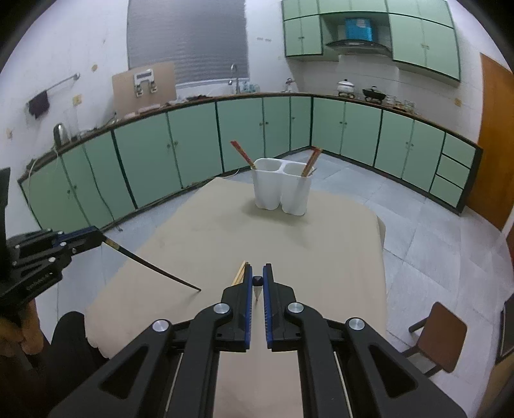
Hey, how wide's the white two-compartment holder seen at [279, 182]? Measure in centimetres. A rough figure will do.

14cm.

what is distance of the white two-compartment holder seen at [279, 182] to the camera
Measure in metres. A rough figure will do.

0.47m.

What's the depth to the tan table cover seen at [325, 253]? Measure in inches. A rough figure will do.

16in.

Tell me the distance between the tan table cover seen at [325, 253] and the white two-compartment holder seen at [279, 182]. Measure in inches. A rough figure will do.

8in.

